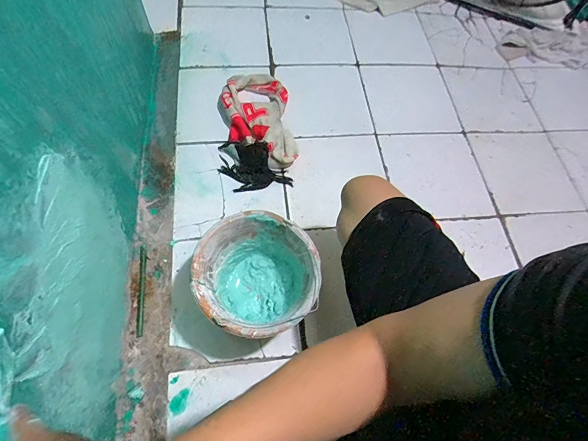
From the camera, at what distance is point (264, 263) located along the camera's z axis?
0.82 m

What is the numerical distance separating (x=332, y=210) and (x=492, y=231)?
17.54 inches

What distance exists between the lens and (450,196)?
104.3 cm

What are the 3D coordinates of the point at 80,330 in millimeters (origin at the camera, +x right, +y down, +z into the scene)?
(-345, 179, 549)

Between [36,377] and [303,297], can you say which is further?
[303,297]

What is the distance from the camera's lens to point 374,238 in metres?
0.60

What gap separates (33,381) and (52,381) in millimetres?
47

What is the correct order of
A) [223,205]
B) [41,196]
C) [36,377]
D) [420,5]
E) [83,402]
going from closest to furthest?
1. [36,377]
2. [41,196]
3. [83,402]
4. [223,205]
5. [420,5]

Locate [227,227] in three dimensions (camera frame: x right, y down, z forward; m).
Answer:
(-0.143, 0.015, 0.727)

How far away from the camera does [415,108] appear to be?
1.27 m

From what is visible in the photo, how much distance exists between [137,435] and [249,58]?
1110mm

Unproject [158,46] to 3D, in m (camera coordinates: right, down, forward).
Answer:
(-0.460, -0.590, 1.151)

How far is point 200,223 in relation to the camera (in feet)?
2.88

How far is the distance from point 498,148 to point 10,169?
1222 mm

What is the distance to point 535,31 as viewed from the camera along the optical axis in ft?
4.62

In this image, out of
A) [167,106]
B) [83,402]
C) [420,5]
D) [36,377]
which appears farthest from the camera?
[420,5]

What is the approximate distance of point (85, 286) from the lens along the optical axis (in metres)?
0.58

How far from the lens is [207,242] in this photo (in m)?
0.69

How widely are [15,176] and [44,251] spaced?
109 mm

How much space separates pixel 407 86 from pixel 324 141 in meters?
0.46

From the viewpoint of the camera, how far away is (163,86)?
106.9 cm

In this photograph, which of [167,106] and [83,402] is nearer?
[83,402]

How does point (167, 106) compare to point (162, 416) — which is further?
point (167, 106)
